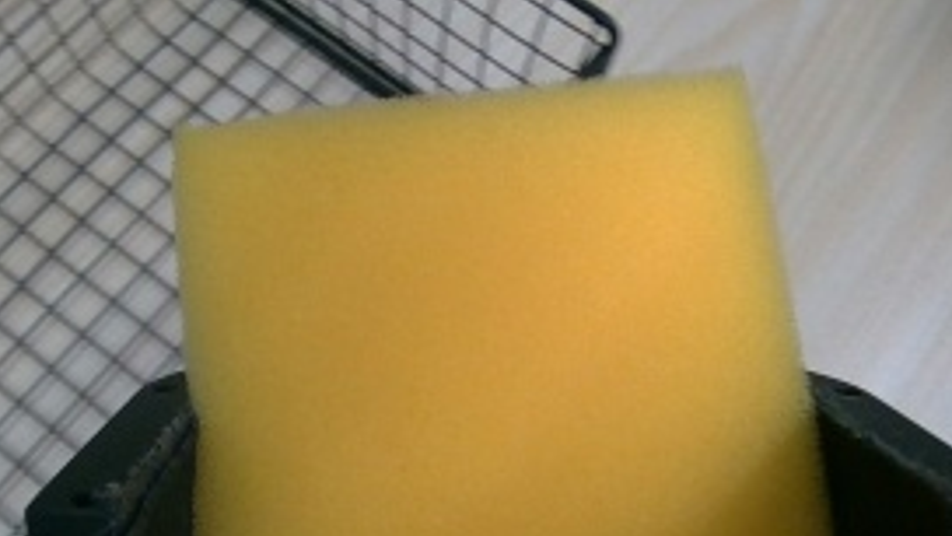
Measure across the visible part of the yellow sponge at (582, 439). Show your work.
Real size ≈ 6.8 cm
Endpoints: (201, 463), (812, 425)
Size in the image = sqrt((812 - 201)^2 + (463 - 425)^2) = 612 px
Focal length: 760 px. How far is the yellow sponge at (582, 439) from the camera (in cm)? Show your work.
Distance = focal length * real size / size in the image = 760 * 6.8 / 612 = 8.4 cm
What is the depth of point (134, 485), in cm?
7.0
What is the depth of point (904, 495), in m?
0.072
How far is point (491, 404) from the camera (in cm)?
8.3
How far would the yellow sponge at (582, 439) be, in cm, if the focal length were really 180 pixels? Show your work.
Distance = focal length * real size / size in the image = 180 * 6.8 / 612 = 2.0 cm
